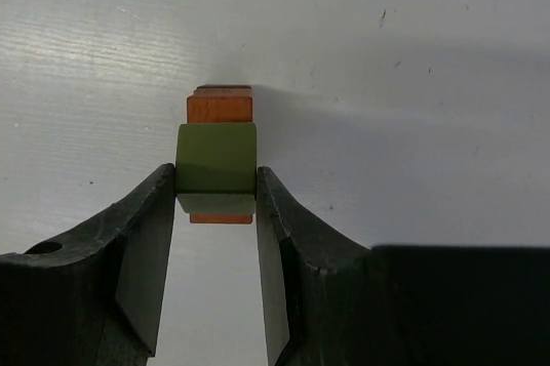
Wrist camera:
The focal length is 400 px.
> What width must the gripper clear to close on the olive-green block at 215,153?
2.9 centimetres
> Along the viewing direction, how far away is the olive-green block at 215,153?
14.9 centimetres
